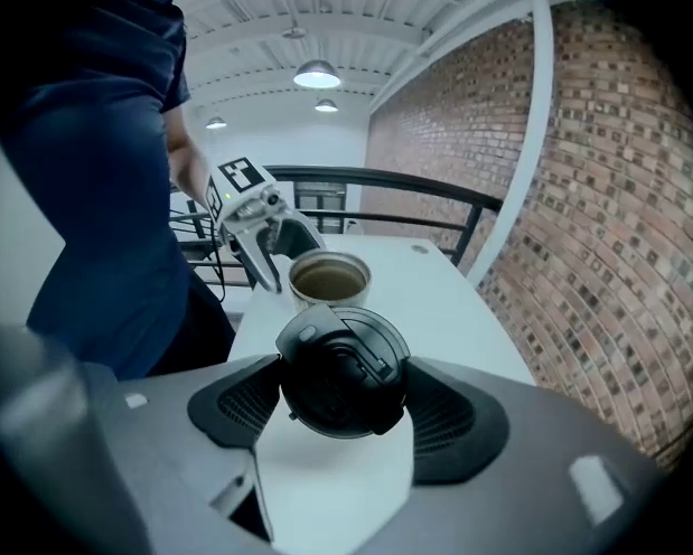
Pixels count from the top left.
Query: How much distance separates the camera from the point at <483, 361> in millimetres?
Result: 260 mm
Query: Could you estimate how far the point at <273, 160> is from the camera in millimetres?
Result: 3810 mm
Query: what depth is the point at <274, 152> at
[millimetres]
Result: 3681 mm
Query: what depth is the point at <452, 172> at
[millimetres]
Result: 1133 mm
Query: At what distance from the camera does the point at <298, 423> appear in millimetres?
Result: 179 mm
